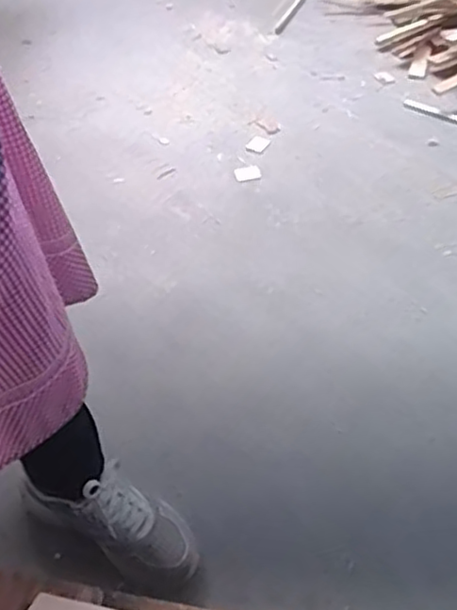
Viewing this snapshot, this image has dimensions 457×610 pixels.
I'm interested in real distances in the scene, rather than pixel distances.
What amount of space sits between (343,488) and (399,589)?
0.489 feet

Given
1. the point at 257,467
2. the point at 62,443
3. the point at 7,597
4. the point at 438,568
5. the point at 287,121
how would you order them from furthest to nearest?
the point at 287,121
the point at 257,467
the point at 438,568
the point at 62,443
the point at 7,597

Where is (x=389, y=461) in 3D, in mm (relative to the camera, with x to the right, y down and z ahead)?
(228, 224, 1002)

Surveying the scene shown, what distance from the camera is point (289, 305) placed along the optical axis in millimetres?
1213

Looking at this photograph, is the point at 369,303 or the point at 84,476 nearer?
the point at 84,476

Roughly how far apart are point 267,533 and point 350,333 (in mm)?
376

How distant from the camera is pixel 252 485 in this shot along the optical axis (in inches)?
38.26

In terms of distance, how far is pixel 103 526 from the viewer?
0.83 meters

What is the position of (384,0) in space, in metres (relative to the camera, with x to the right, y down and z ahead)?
(0.414, -0.810, 1.911)

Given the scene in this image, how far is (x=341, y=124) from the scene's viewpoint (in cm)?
154.6

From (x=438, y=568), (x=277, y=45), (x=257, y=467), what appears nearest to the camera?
(x=438, y=568)

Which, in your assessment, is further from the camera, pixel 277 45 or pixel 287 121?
pixel 277 45

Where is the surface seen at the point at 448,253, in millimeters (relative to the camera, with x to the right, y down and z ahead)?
(405, -94, 1316)

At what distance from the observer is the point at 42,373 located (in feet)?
2.24

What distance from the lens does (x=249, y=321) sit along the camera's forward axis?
1.20m

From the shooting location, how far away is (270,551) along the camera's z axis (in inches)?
35.41

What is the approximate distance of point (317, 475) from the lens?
98.2 cm

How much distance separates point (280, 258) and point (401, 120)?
1.815ft

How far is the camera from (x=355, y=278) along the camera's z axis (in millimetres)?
1241

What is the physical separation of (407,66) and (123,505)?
4.414 feet

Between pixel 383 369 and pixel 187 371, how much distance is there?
307mm

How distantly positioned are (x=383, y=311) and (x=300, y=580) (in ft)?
1.62

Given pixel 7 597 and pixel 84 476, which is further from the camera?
pixel 84 476
